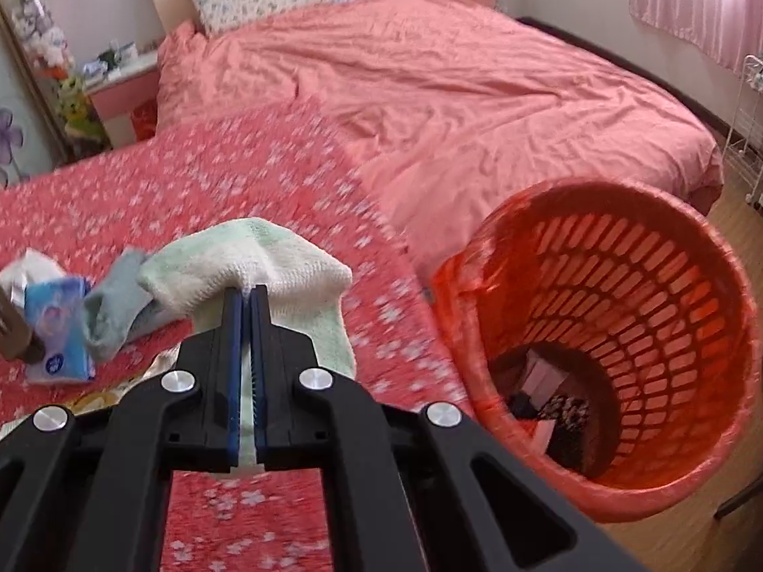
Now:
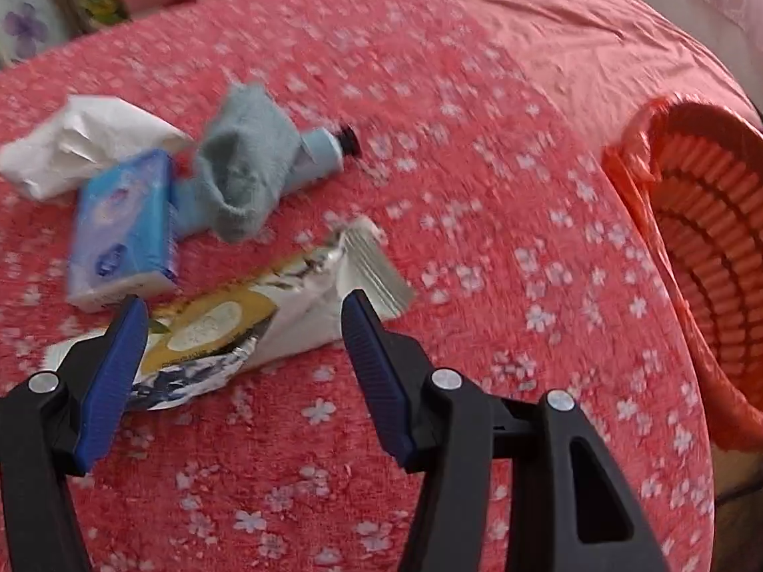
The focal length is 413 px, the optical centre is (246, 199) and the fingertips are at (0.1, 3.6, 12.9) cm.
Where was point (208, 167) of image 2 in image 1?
[85, 315]
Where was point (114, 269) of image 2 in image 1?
[57, 370]
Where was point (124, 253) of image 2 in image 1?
[62, 360]
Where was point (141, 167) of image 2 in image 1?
[67, 292]
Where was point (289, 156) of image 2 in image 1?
[139, 308]
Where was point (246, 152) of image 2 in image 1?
[107, 306]
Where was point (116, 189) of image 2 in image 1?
[51, 305]
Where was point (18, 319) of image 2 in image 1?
out of view
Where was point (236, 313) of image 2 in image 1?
[101, 402]
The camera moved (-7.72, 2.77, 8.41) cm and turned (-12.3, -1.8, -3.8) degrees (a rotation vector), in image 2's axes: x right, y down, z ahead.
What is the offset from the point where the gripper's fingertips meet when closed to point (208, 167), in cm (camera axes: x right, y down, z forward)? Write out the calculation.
In image 1: (85, 315)
Lens distortion: too large to triangulate
Depth by eye ≈ 15.1 cm
Right of the camera = (x - centre x) * depth / focal length = (208 - 246) * 15.1 / 413 = -1.4 cm
Down from the camera = (y - centre y) * depth / focal length = (167 - 199) * 15.1 / 413 = -1.2 cm
Offset = (right, down, depth) - fingertips = (-1.4, -1.2, 15.1) - (0.1, 3.6, 12.9) = (-1.5, -4.8, 2.2) cm
Would the fingertips close on that exact spot? no
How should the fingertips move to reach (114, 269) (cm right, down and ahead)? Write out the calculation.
In image 1: (57, 370)
Lens distortion: too large to triangulate
Depth by eye ≈ 16.2 cm
Right of the camera ≈ -5.4 cm
Down from the camera ≈ 2.9 cm
Offset = (right, down, depth) - fingertips = (-5.4, 2.9, 16.2) - (0.1, 3.6, 12.9) = (-5.5, -0.7, 3.3) cm
Would the fingertips close on that exact spot? no
